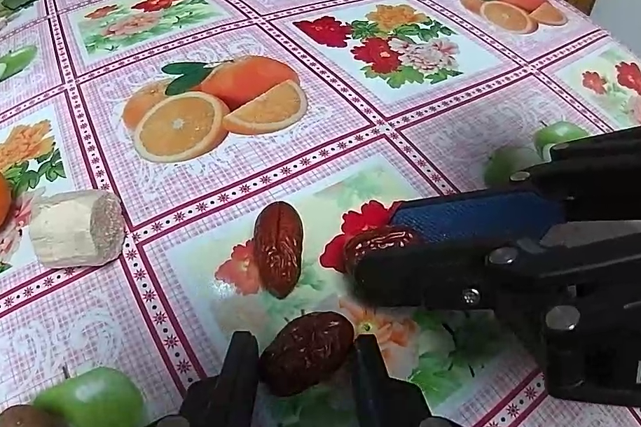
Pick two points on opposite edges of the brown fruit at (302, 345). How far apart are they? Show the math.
Actual span ≈ 1.9 cm
Opposite edges: (288, 323), (325, 379)
Apparent span = √((325 − 288)² + (379 − 323)²) = 67 px
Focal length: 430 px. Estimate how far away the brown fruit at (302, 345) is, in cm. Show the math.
Depth = focal length × actual span ÷ apparent span = 430 × 1.9 ÷ 67 = 12.2 cm
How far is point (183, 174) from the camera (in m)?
0.17
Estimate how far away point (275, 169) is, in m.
0.17
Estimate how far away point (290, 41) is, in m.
0.23
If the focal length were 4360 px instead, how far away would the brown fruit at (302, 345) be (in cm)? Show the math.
Depth = focal length × actual span ÷ apparent span = 4360 × 1.9 ÷ 67 = 123.6 cm
